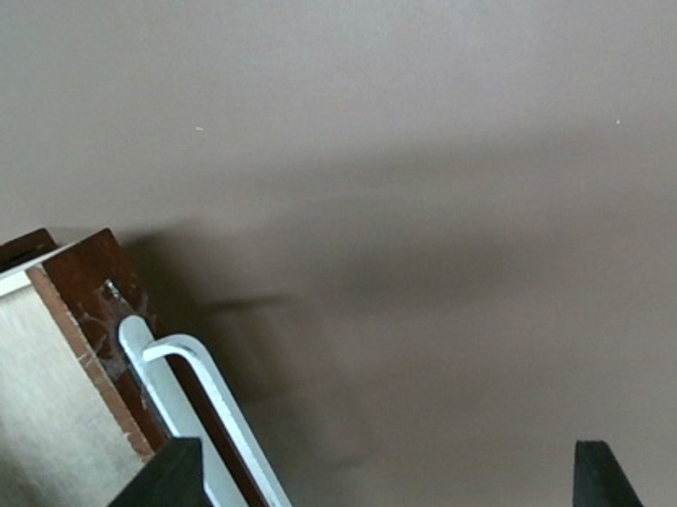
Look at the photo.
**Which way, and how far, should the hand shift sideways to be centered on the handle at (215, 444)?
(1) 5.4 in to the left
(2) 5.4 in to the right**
1

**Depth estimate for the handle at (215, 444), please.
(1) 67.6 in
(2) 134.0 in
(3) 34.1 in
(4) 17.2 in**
4

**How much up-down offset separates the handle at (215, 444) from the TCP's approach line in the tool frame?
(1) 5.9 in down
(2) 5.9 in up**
1

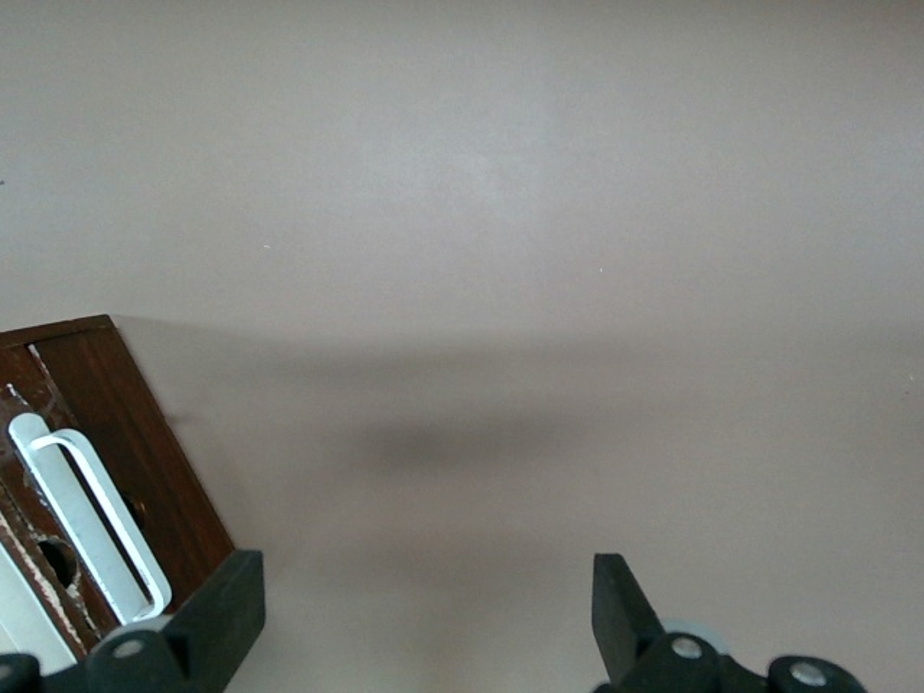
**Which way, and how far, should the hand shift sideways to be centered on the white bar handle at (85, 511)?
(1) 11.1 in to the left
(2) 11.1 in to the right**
1

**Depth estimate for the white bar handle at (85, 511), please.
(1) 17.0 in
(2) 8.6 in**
1

